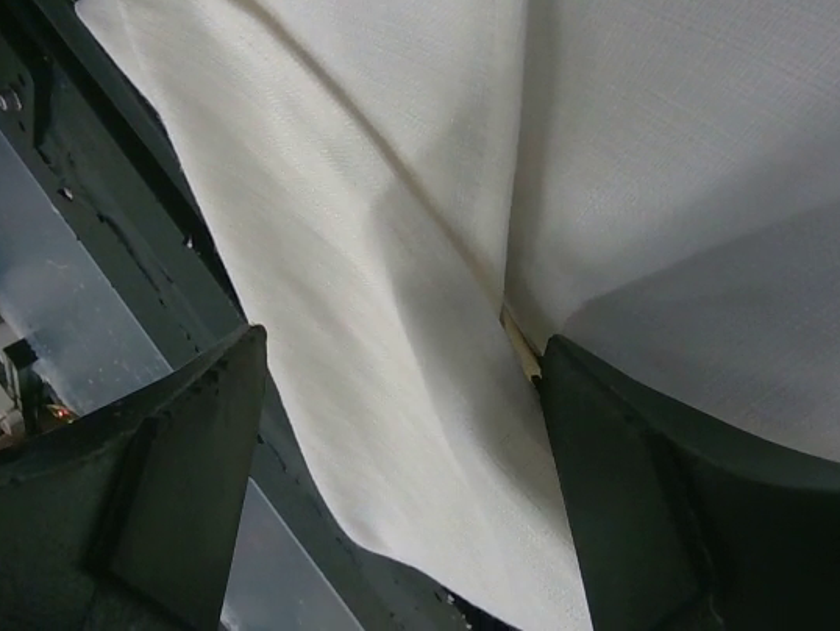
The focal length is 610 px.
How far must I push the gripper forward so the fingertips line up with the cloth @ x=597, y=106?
The cloth @ x=597, y=106: 2.0 cm.

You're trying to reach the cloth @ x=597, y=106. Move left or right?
Looks like right.

